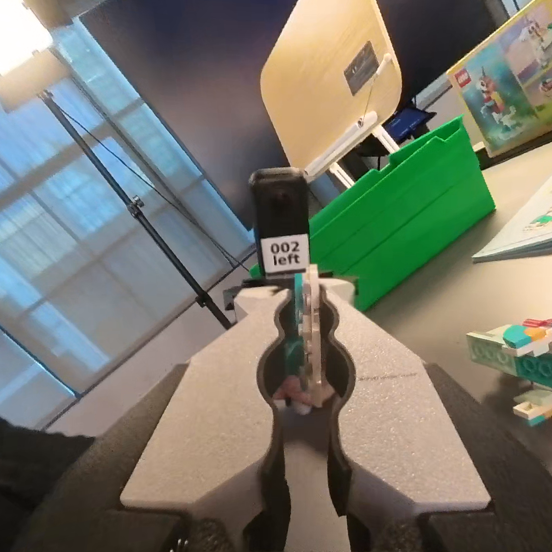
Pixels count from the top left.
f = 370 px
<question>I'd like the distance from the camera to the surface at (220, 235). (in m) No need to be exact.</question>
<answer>3.13 m</answer>
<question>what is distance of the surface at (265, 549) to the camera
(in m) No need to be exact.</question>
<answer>0.19 m</answer>
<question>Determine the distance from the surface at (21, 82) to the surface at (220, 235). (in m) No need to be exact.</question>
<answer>2.13 m</answer>
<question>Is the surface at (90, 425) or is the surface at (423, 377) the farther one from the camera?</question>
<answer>The surface at (90, 425)</answer>
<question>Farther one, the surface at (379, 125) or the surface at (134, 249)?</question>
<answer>The surface at (134, 249)</answer>
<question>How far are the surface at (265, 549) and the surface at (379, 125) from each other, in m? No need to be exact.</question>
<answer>0.60 m</answer>
